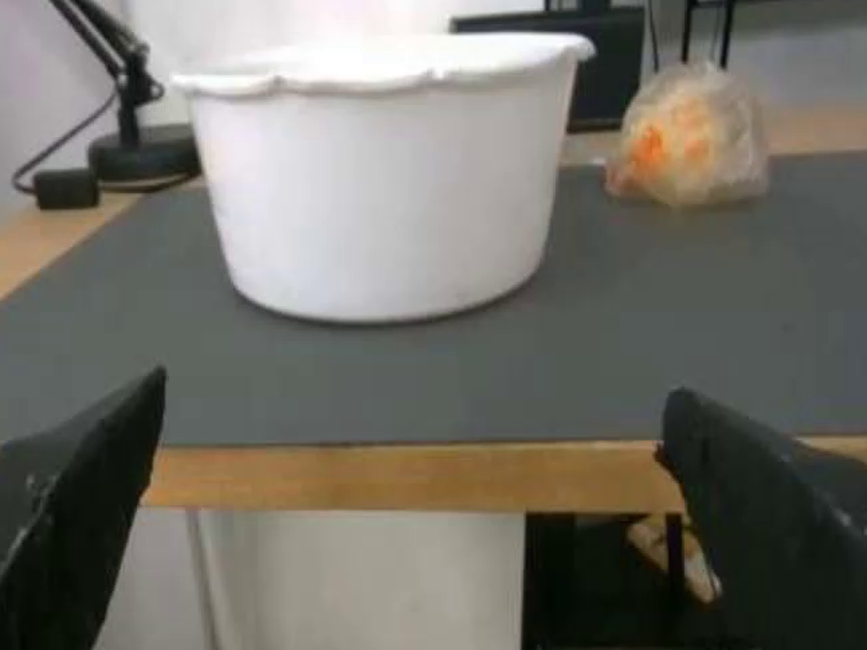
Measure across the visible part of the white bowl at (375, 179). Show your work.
Actual size ≈ 18.6 cm
Opposite edges: (209, 189), (556, 169)
Size in pixels = √((556 - 209)² + (189 - 169)²) = 348 px
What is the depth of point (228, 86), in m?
0.31
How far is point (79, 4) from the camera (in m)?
0.69
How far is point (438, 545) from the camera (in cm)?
109.1
